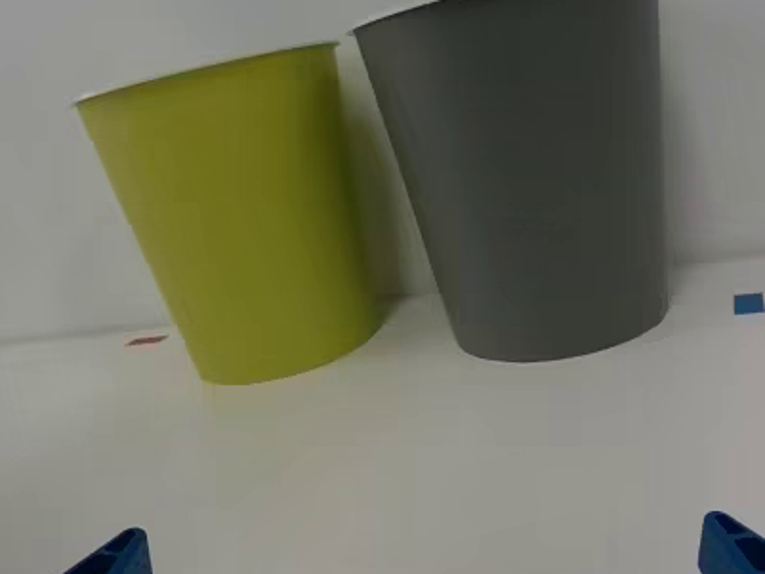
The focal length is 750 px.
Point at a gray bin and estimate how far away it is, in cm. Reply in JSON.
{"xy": [529, 153], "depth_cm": 43.5}
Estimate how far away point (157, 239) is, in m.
0.55
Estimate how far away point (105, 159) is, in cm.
54.0
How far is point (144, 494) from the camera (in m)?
0.44
